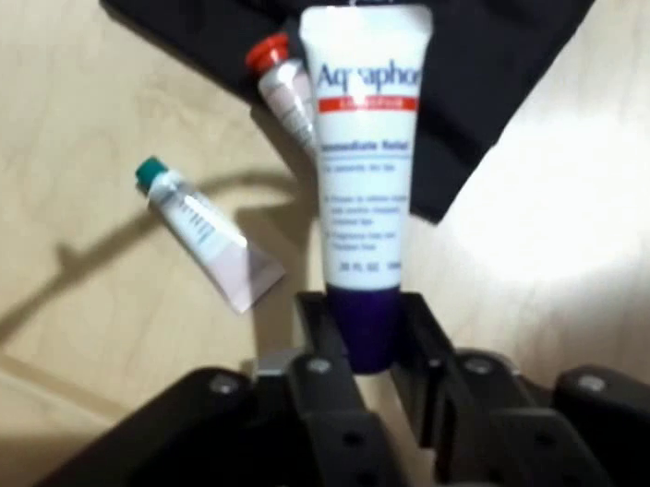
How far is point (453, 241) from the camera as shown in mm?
267

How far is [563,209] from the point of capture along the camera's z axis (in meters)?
0.27

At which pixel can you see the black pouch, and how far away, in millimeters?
(468, 80), 271 millimeters

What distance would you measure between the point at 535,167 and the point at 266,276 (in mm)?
110

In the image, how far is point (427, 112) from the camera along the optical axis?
27.1 cm

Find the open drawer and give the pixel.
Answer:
(45, 89)

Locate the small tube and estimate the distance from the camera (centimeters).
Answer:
(367,172), 15.1 centimeters

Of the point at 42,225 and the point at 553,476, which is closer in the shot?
the point at 553,476

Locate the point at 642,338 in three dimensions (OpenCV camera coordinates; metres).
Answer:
(0.112, 0.035, 0.257)

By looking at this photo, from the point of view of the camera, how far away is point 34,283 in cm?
27.2

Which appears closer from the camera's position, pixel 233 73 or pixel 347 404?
pixel 347 404

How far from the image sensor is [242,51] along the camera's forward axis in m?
0.28

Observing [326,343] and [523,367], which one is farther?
[523,367]

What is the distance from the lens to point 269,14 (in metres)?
0.28

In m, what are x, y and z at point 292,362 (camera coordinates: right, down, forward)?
(-0.006, 0.023, 0.130)

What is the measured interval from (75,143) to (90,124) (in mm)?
10

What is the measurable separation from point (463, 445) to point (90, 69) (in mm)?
228

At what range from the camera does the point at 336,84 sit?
0.15m

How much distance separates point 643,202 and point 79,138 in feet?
0.72

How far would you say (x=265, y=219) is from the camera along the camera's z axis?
27.2 cm
